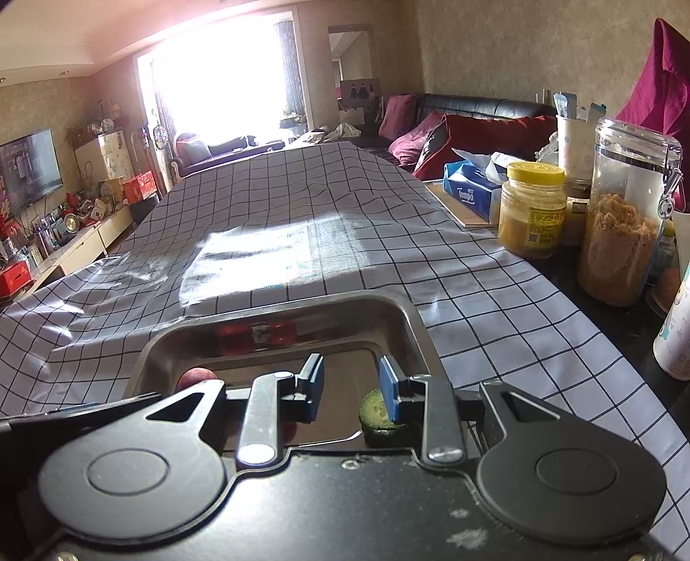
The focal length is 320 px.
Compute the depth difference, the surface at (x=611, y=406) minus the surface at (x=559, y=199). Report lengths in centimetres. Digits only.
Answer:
-13.5
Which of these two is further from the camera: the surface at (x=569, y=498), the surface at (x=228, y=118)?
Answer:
surface at (x=228, y=118)
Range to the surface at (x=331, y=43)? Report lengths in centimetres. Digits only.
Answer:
323.2
